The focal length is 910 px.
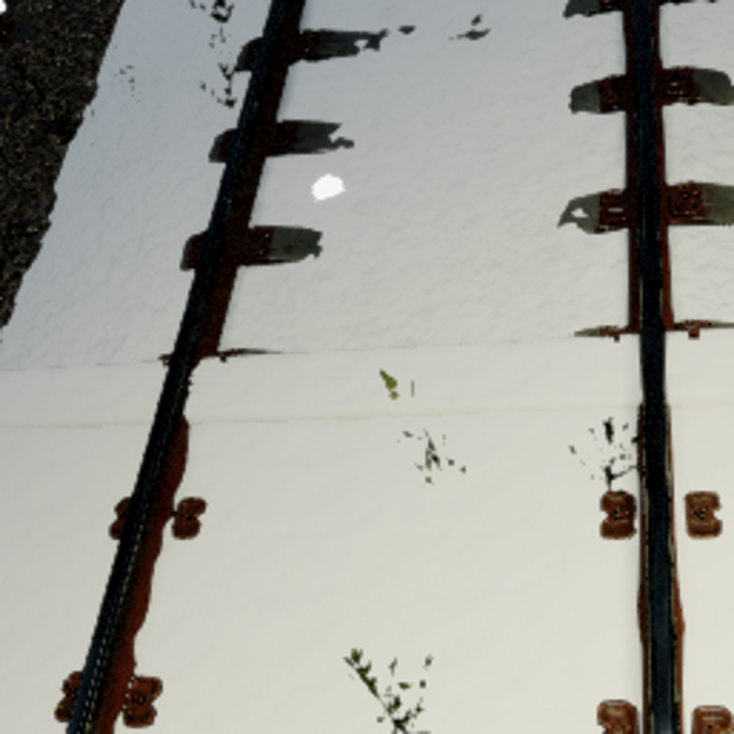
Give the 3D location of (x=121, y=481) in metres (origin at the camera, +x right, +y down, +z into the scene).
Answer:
(-1.10, 0.54, 4.09)

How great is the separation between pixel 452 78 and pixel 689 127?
136 cm

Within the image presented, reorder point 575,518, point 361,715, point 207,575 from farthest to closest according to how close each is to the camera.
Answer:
point 207,575, point 575,518, point 361,715

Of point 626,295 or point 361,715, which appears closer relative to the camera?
point 361,715

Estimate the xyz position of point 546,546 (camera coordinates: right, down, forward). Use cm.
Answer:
(68, 70, 338)

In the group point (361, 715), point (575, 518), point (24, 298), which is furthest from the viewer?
point (24, 298)

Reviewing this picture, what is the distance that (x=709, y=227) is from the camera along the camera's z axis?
421 centimetres

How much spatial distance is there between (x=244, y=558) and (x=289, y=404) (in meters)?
0.74

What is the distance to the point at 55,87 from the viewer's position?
6.52m

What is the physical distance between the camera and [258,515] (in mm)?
3802

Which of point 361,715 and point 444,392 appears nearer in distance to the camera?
point 361,715

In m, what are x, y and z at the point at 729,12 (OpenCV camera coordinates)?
(1.91, -1.81, 5.08)

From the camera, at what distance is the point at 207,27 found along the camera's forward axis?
6280mm

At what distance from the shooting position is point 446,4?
575 centimetres

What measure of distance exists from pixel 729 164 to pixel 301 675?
3.07m

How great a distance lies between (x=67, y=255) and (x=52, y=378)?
1.09m

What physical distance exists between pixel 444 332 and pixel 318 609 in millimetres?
1436

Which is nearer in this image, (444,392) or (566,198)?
(444,392)

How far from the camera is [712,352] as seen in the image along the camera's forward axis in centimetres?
368

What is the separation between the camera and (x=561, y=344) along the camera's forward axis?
153 inches

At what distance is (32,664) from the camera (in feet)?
11.9

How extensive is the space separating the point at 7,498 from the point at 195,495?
3.16ft

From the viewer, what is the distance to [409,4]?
19.3 feet
